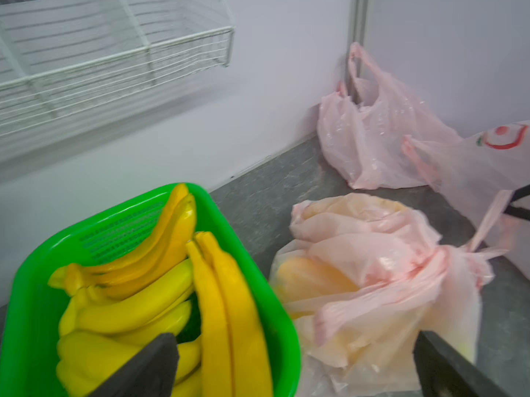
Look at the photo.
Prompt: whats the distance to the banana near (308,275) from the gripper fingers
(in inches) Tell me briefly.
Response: 8.0in.

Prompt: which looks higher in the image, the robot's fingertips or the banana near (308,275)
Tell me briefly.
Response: The banana near (308,275) is higher in the image.

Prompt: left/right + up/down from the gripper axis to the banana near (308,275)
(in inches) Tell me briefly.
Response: Move 0.9in right and 4.5in down.

